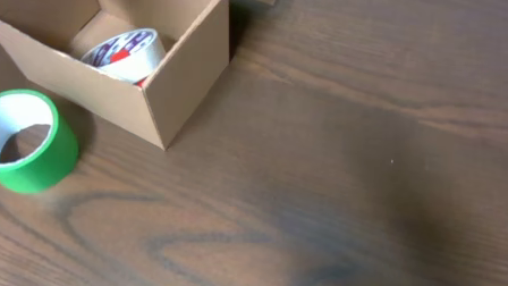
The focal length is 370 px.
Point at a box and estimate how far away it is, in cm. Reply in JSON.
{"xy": [49, 23], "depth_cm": 39.9}
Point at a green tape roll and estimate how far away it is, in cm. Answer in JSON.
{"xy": [18, 108], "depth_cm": 36.5}
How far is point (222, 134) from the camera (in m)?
0.388
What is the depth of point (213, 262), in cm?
33.4
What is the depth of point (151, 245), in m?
0.340
